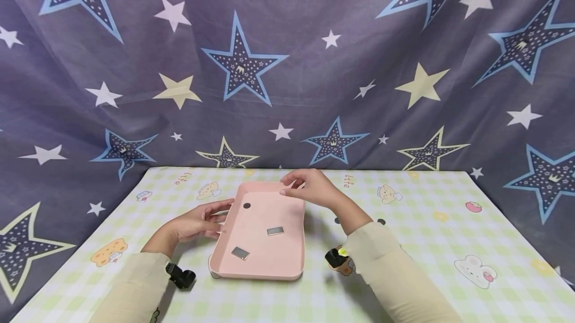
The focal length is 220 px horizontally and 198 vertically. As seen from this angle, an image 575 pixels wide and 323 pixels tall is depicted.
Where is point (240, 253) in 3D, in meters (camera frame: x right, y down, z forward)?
(-0.117, 0.222, 0.476)

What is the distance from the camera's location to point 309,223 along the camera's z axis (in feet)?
1.77

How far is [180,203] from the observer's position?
1.988 feet

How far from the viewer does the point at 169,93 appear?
54.6cm

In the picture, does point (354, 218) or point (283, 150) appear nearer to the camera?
point (354, 218)

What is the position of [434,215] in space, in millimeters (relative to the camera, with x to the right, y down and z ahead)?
(354, 152, 551)

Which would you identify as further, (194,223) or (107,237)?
(107,237)

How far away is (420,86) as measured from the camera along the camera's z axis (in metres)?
0.52

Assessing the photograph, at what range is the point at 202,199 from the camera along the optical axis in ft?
2.01

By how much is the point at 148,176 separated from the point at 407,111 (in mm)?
790

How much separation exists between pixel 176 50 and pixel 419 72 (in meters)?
0.56

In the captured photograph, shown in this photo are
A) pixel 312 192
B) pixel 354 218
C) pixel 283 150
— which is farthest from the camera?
pixel 283 150

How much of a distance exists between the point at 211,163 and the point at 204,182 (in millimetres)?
78

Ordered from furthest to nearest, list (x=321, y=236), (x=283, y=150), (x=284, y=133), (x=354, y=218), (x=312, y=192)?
(x=283, y=150) > (x=284, y=133) > (x=321, y=236) > (x=312, y=192) > (x=354, y=218)

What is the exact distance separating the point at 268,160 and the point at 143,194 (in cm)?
37.7

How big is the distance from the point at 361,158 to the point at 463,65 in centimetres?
33.5

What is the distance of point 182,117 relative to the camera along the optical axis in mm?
609

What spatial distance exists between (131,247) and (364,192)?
59.8 centimetres

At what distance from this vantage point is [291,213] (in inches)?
22.04

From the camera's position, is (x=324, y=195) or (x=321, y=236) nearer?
(x=324, y=195)

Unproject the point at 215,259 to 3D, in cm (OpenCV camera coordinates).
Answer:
(-17.0, 23.3, 46.9)

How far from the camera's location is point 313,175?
41.7 cm

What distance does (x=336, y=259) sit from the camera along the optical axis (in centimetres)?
36.5
